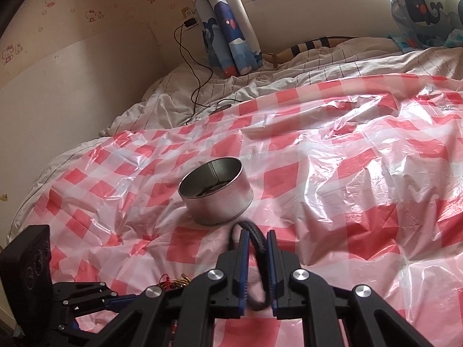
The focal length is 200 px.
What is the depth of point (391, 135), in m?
0.248
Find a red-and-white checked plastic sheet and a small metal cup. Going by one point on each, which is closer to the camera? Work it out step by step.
Red-and-white checked plastic sheet: at (386, 180), depth ~ 18.3 cm
Small metal cup: at (216, 192), depth ~ 23.9 cm
Comparison: 18.3 < 23.9
Closer: red-and-white checked plastic sheet
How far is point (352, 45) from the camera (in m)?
0.623
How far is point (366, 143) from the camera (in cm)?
26.9
